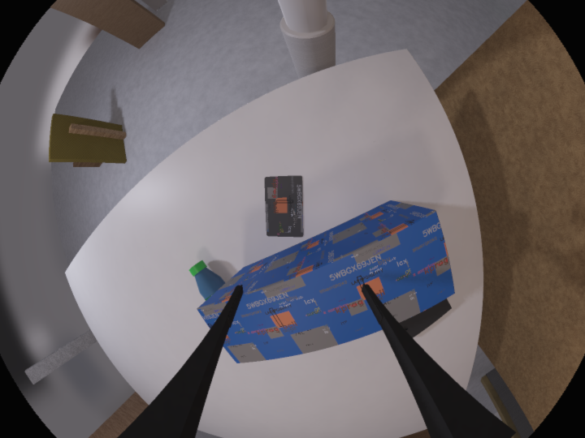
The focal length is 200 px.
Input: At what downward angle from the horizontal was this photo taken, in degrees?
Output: 76 deg
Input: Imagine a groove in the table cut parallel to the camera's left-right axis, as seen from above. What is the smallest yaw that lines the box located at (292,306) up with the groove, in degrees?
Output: 27 deg
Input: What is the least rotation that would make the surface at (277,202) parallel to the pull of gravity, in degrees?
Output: 90 deg
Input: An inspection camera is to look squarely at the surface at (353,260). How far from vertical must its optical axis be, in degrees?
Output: 0 deg
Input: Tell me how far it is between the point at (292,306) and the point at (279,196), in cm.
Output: 16 cm
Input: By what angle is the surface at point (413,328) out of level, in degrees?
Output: 0 deg
